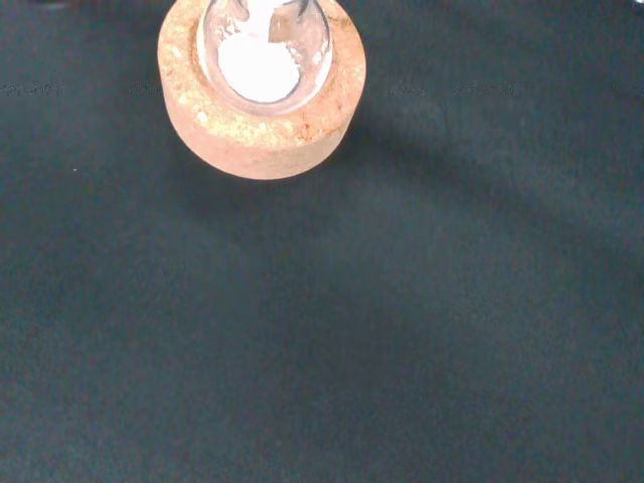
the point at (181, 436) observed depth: 21 centimeters
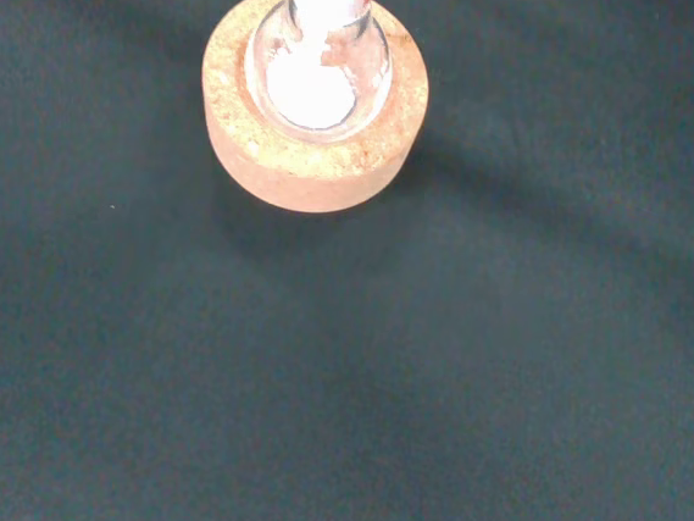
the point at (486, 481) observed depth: 25 centimeters
